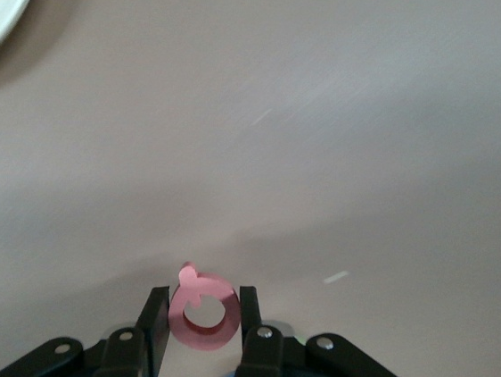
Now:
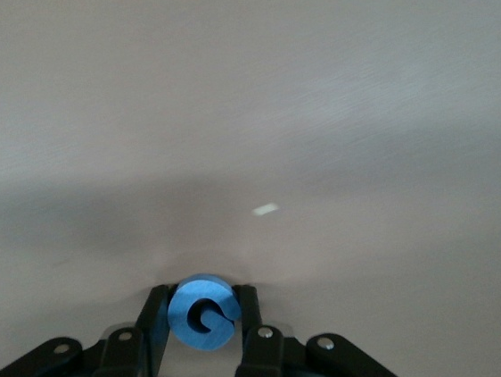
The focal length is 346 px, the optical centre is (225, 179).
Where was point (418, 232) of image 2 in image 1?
[434, 281]
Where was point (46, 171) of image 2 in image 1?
[174, 273]
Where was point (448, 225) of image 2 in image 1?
[454, 273]
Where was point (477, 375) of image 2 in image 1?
[483, 372]
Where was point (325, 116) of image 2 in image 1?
[365, 210]
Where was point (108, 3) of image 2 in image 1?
[207, 150]
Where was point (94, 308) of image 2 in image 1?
[217, 363]
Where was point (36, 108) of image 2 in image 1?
[163, 230]
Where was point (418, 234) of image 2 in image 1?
[434, 282]
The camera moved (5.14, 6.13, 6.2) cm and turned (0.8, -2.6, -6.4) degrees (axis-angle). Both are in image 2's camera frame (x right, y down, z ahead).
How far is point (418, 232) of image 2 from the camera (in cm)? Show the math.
Match in image 1: (434, 281)
Lens distortion: small
With the camera's turn undone = (434, 281) rotated by (-0.8, 2.6, 6.4) degrees = (444, 314)
Shift in y = 314 - 232 = 82 px
Pixels from centre = 314 - 179 = 135 px
Depth = (focal length × move down - pixels from centre × move ahead) / shift = (346 × 6.13 - 135 × 6.2) / 82 = (2120.98 - 837) / 82 = 1283.98 / 82 = 15.7 cm
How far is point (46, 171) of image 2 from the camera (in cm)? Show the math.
Match in image 1: (174, 273)
Lens distortion: small
With the camera's turn undone = (174, 273) rotated by (-0.8, 2.6, 6.4) degrees = (179, 272)
Shift in x = 179 - 46 = 133 px
Pixels from centre = 179 - 225 = -46 px
Depth = (focal length × move right - pixels from centre × move ahead) / shift = (346 × 5.14 - (-46) × 6.2) / 133 = (1778.44 - (-285.2)) / 133 = 2063.64 / 133 = 15.5 cm
